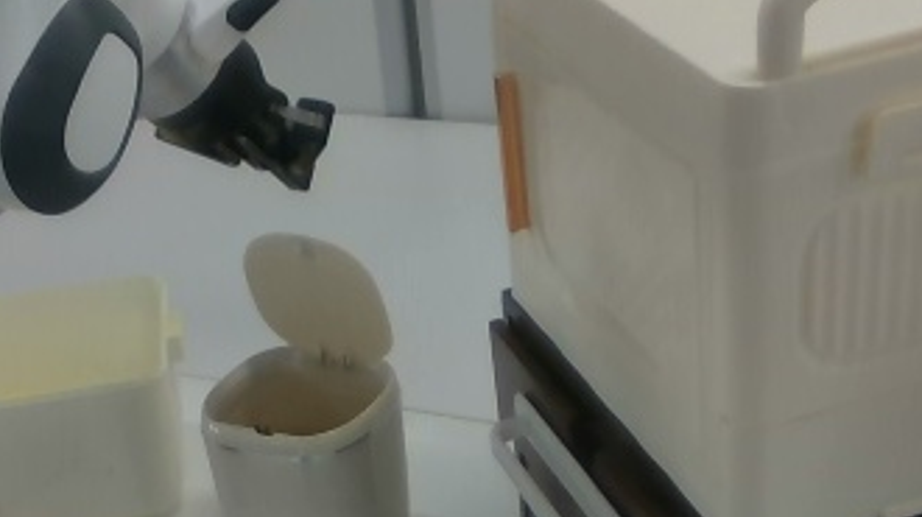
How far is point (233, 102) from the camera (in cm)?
99.3
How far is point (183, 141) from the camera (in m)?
1.02
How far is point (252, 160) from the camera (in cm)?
109.9
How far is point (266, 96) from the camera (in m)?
1.02
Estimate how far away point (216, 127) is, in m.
1.00
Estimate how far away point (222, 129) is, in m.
1.00
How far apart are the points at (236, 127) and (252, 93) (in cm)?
2.2
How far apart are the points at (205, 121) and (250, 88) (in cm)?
3.5
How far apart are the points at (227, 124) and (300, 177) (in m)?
0.13
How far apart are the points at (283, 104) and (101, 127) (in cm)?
19.8
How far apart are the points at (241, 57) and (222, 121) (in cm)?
3.9
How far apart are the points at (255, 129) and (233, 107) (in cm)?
5.0
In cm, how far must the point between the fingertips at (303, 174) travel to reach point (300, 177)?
1.6
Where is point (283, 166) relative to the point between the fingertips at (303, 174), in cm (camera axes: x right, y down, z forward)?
-1.1, 0.3, -4.6
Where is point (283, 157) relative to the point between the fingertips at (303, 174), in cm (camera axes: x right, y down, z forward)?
-1.1, 0.0, -5.4
